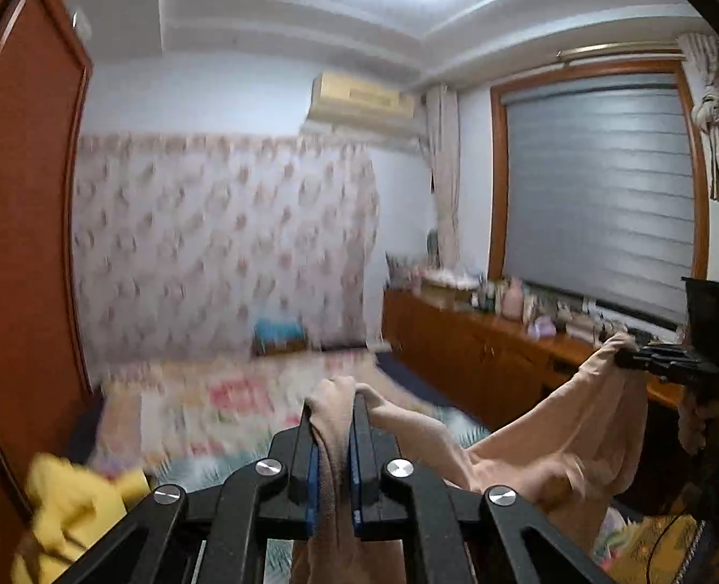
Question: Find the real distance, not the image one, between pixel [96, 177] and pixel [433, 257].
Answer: Roughly 7.9 feet in a straight line.

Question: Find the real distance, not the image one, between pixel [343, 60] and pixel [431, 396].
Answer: Roughly 7.3 feet in a straight line.

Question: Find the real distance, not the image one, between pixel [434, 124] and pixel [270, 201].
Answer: Roughly 4.4 feet in a straight line.

